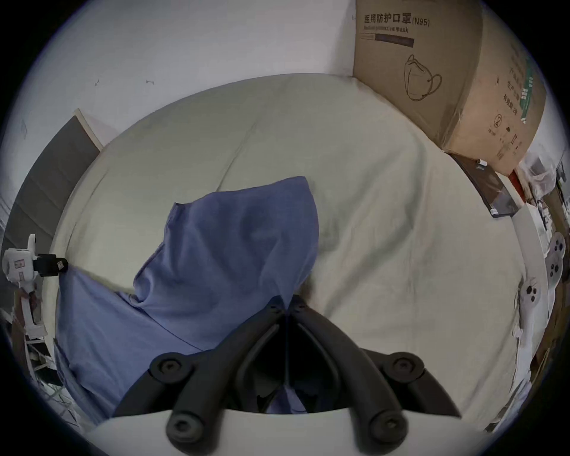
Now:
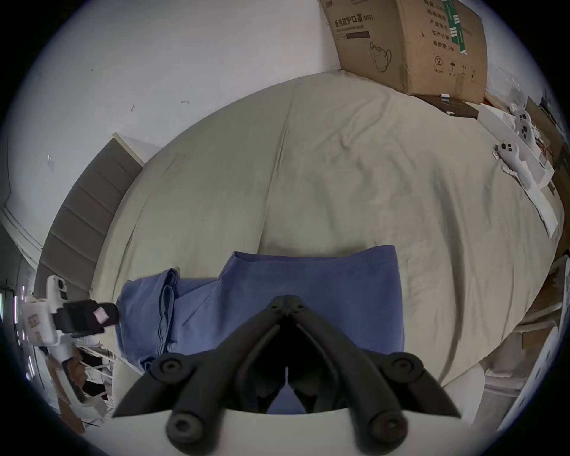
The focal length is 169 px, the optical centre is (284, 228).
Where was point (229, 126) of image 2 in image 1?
[168, 138]
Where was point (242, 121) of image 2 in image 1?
[183, 135]
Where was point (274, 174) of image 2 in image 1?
[165, 333]
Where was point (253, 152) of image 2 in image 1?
[153, 240]
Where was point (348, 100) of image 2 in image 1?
[357, 139]
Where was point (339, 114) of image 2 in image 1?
[331, 182]
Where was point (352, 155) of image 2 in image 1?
hidden
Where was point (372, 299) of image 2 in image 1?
out of view
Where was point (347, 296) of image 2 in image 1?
out of view
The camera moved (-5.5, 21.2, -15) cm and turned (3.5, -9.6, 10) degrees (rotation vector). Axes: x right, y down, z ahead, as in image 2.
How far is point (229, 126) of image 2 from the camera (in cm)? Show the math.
Same point in image 1: (168, 138)
Lens distortion: too large to triangulate
Estimated depth ≈ 50.1 cm
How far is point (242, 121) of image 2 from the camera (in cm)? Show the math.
Same point in image 1: (183, 135)
Lens distortion: too large to triangulate
Estimated depth ≈ 48.2 cm
